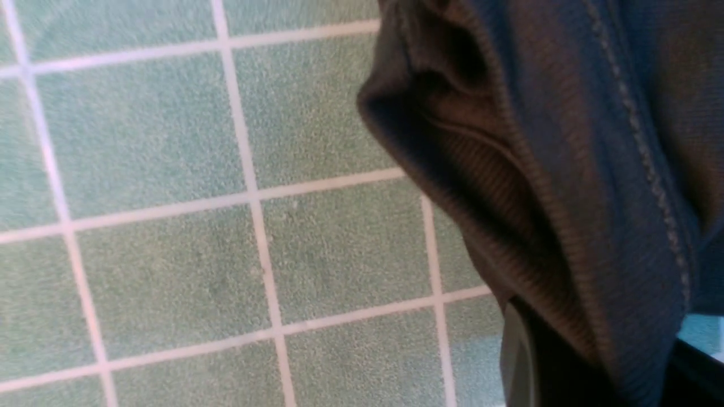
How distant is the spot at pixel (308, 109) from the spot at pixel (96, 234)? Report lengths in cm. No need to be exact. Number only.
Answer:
6
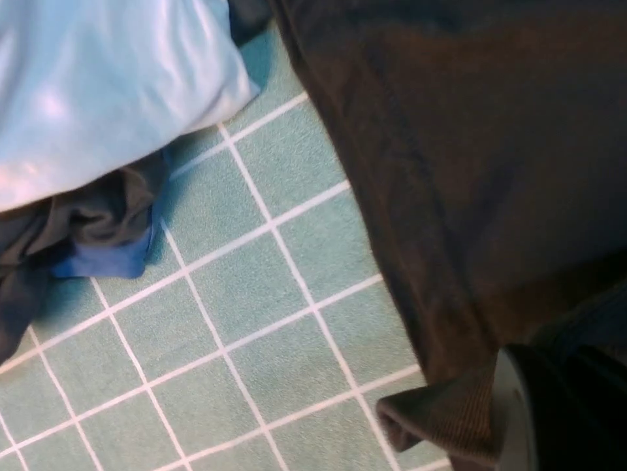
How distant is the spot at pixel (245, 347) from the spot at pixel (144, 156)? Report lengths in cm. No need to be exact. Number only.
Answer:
9
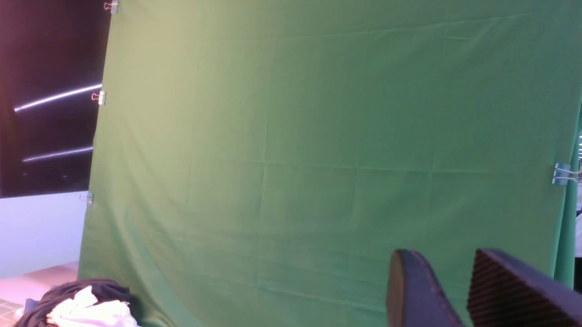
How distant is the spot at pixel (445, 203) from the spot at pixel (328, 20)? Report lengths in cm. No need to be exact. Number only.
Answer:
41
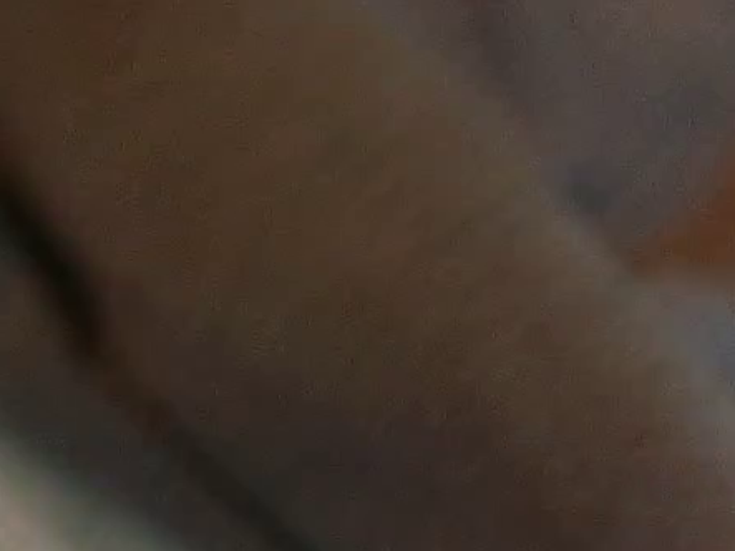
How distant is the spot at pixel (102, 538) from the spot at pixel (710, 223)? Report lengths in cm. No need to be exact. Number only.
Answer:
11
